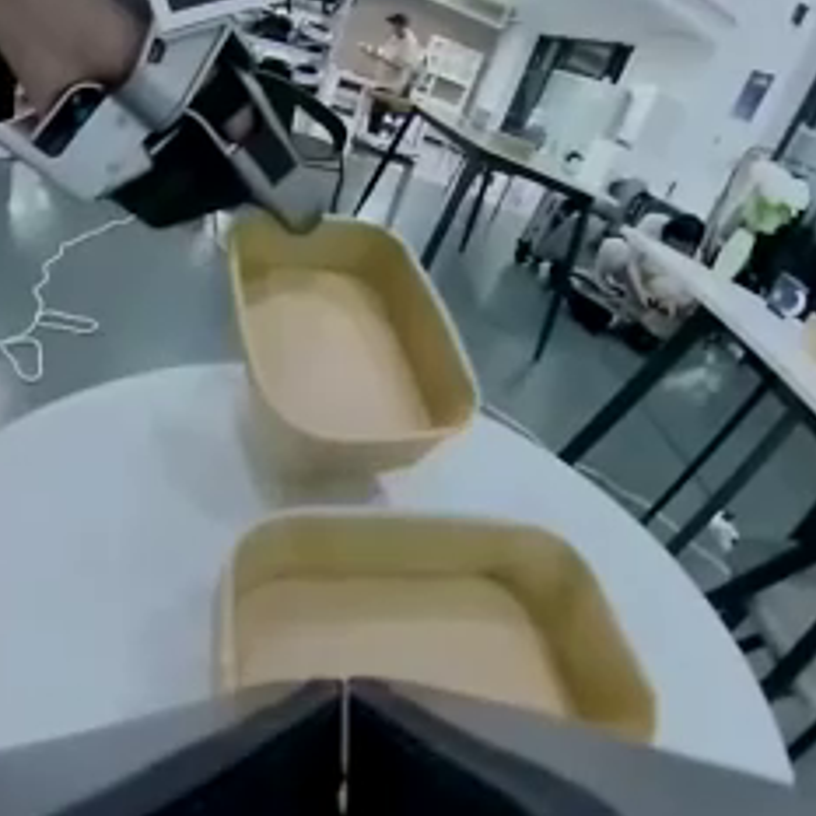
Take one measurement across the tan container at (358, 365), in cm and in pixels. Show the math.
Physical size ≈ 11.8 cm
Edges: (248, 357), (447, 316)
Size in the image = √((447 - 248)² + (357 - 316)²) = 203 px
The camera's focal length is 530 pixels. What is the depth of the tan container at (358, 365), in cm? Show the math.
Depth = focal length × physical size / size in the image = 530 × 11.8 / 203 = 30.8 cm
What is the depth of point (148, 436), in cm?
28.6
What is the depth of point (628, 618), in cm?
29.9
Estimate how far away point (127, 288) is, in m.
1.690
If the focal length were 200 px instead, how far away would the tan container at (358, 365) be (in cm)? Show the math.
Depth = focal length × physical size / size in the image = 200 × 11.8 / 203 = 11.6 cm
